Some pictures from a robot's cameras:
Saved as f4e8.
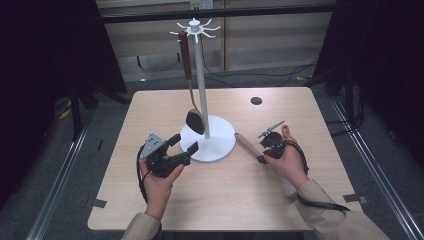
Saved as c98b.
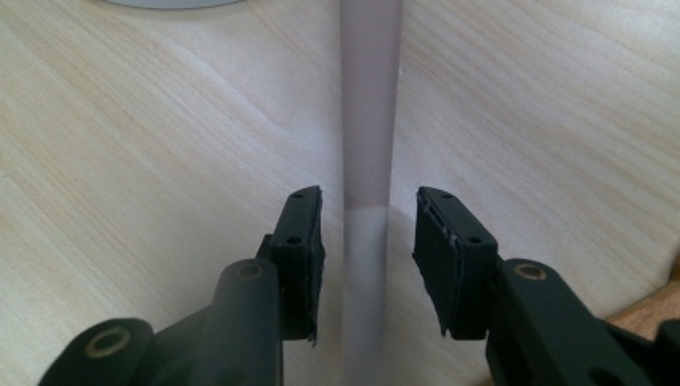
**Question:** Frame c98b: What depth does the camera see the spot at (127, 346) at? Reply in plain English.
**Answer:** Estimated at 5.3 centimeters.

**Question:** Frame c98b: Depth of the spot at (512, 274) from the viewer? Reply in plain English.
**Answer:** Approximately 6.7 centimeters.

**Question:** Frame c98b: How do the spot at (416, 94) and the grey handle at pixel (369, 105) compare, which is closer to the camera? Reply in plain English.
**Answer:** The grey handle at pixel (369, 105), by the look of it.

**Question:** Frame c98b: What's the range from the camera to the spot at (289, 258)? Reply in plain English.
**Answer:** Its depth is about 7.2 centimeters.

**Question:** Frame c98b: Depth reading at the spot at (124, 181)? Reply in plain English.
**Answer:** The camera is 13.1 centimeters from the spot at (124, 181).

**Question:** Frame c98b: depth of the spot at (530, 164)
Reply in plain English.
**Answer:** It's about 12.9 centimeters away.

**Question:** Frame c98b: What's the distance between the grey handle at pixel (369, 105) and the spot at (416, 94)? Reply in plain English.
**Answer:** Estimated: 3.3 centimeters.

